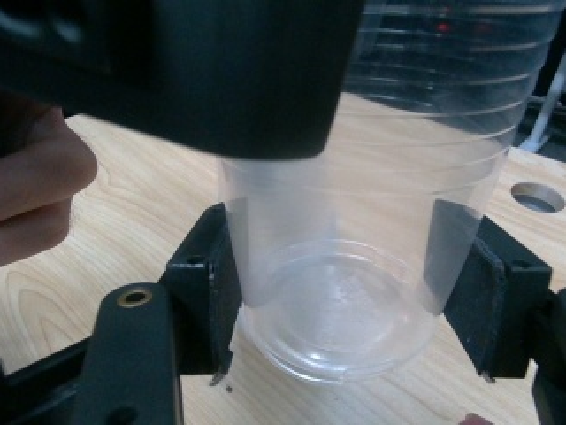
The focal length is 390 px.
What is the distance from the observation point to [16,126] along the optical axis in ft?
0.409

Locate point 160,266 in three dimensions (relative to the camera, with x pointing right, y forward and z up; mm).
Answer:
(-102, 325, -45)

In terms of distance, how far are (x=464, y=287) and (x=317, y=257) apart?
38 mm

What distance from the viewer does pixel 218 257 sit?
0.080 m

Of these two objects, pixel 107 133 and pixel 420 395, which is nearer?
pixel 420 395

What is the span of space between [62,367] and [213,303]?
27mm

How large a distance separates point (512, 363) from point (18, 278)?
1.179 ft

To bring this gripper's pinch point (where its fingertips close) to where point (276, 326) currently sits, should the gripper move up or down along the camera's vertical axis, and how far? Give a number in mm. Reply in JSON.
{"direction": "down", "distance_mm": 19}

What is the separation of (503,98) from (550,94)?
1739 millimetres

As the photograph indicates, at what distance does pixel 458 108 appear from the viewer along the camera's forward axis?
0.178 ft

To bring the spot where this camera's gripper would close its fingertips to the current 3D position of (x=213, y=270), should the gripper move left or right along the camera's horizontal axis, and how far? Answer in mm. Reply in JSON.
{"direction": "left", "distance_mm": 28}

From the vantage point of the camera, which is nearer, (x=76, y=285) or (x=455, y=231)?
(x=455, y=231)

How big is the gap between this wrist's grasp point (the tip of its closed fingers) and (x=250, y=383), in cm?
17.1

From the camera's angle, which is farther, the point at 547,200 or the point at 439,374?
the point at 547,200

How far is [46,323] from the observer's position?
0.287 metres

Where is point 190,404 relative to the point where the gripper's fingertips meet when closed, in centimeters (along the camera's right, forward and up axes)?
(-7.0, 12.5, -11.1)

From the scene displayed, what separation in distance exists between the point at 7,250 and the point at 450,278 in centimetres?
12.5

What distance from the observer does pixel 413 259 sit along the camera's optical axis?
72mm

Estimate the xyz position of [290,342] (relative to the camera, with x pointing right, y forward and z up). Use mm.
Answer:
(2, 87, -29)

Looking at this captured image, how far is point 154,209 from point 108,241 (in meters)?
0.053

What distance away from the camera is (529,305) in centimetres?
7.2

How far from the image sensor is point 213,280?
0.076 meters

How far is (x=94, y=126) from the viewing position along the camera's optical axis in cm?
52.6

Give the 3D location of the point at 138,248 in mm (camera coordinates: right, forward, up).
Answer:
(-126, 343, -32)

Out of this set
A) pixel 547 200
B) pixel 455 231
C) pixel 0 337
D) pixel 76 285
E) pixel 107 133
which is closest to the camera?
pixel 455 231

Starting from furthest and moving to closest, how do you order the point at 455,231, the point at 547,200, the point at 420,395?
the point at 547,200
the point at 420,395
the point at 455,231

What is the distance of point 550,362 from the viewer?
0.067 meters
